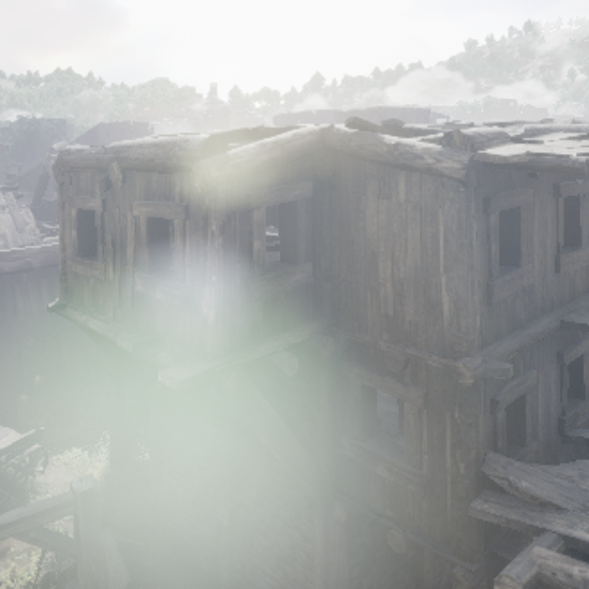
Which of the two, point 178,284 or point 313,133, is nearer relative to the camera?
point 178,284

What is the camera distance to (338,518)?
9831 mm

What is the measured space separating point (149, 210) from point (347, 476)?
5240mm

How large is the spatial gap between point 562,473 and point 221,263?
534cm

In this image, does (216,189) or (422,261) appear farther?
(422,261)

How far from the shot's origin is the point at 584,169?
22.9ft

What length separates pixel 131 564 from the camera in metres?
12.7

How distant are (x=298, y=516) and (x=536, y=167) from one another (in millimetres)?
6779

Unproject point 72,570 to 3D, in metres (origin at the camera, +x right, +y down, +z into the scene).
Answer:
(-4.44, 5.40, 11.61)

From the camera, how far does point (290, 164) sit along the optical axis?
845cm

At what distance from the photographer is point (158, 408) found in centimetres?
1296

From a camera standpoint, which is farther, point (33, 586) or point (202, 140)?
point (33, 586)

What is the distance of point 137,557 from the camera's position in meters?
12.9

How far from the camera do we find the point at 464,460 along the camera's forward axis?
8.36 m

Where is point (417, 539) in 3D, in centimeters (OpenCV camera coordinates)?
(166, 341, 903)

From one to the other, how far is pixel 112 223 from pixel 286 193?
310 cm

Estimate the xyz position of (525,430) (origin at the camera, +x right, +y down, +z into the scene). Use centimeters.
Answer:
(334, 193, 950)

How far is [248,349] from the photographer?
26.6 ft

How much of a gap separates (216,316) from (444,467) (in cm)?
376

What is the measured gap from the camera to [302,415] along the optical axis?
32.8 ft

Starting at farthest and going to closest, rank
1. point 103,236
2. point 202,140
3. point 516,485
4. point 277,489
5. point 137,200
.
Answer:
point 277,489, point 103,236, point 137,200, point 516,485, point 202,140

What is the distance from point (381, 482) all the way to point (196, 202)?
509 cm

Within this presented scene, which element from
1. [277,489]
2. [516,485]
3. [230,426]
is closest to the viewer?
[516,485]
